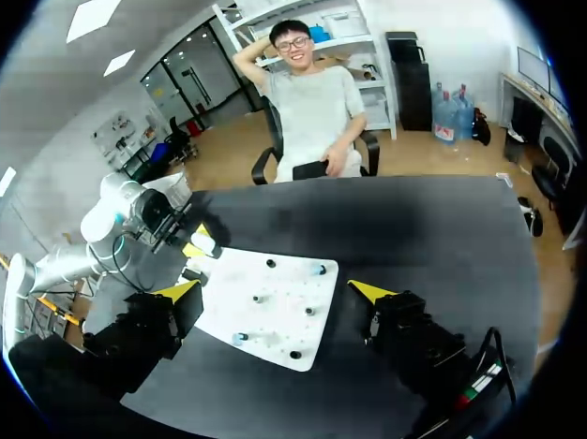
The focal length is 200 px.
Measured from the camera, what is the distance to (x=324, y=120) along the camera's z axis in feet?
2.717

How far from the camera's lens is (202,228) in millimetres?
349

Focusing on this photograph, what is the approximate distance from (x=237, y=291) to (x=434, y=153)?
71.96 inches

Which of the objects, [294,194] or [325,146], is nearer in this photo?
[294,194]

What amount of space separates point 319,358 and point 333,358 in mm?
17

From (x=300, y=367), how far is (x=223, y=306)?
155mm

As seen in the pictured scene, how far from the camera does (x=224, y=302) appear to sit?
28.4 centimetres

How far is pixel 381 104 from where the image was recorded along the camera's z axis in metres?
1.562

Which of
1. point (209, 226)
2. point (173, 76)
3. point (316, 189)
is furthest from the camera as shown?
point (173, 76)

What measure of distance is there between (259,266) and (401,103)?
1.968 meters

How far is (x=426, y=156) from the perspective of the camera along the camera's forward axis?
1351mm

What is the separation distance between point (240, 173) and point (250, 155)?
1.128 ft

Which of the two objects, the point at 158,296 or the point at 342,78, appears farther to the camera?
the point at 342,78

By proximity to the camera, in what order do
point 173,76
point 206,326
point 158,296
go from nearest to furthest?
point 158,296
point 206,326
point 173,76

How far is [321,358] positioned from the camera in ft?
0.650

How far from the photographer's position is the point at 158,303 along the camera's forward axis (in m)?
0.064

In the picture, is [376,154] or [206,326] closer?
[206,326]

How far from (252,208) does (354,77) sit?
1699mm

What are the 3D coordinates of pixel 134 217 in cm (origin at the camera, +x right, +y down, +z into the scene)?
(-30.4, -0.2, 29.2)

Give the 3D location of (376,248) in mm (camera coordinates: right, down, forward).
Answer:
(121, 43, 271)

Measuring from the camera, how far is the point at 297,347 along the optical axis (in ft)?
0.691

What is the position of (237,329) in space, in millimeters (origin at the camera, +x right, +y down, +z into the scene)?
(-78, 160, 249)

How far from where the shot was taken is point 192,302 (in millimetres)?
88
